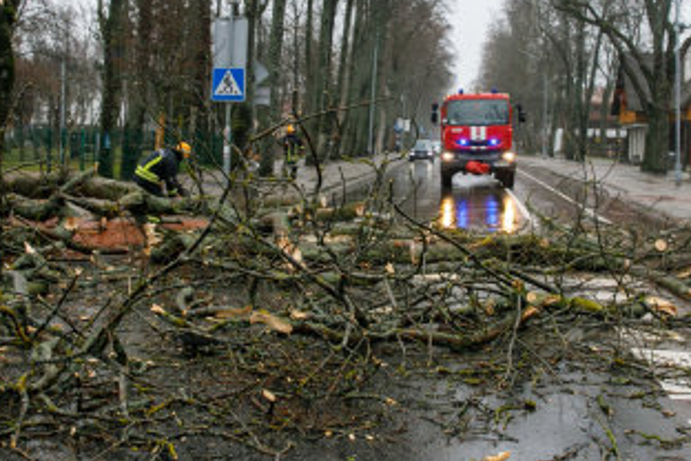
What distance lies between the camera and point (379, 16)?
4493cm

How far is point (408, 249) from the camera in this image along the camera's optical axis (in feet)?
26.4

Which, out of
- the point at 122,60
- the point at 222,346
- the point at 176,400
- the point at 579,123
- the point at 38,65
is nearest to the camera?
the point at 176,400

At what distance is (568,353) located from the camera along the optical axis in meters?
6.37

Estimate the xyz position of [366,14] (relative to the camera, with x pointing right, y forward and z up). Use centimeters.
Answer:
(108, 4562, 1118)

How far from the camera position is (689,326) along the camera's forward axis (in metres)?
7.26

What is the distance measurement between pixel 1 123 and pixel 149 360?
5608mm

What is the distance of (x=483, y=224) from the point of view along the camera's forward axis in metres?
14.8

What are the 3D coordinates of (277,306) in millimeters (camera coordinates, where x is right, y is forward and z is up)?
(-503, 6716, -560)

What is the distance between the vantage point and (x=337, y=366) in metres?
5.68

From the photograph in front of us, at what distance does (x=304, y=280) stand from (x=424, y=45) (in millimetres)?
61770

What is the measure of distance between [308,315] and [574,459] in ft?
7.01

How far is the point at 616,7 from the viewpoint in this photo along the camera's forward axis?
172 feet

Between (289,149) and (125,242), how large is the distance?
336 centimetres

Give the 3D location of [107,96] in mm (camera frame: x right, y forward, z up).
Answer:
(-5831, 21689, 3289)

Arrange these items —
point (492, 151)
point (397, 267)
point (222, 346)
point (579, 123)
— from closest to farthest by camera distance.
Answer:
point (222, 346) → point (397, 267) → point (492, 151) → point (579, 123)

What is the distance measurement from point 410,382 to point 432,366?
1.24ft

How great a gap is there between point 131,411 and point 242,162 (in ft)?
7.61

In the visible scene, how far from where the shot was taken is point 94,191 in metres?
10.8

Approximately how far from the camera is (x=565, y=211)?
1909 centimetres

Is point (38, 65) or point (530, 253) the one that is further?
point (38, 65)

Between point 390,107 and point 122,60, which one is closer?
point 122,60

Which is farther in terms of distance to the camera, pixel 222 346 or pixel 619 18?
pixel 619 18
